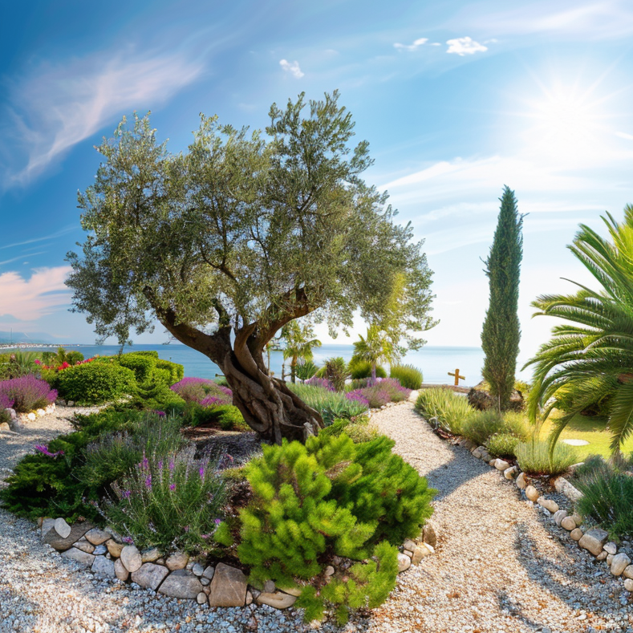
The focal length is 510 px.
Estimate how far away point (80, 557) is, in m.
4.67
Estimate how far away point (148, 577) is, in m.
4.30
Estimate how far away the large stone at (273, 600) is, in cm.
410.2
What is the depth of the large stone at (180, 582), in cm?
417.6
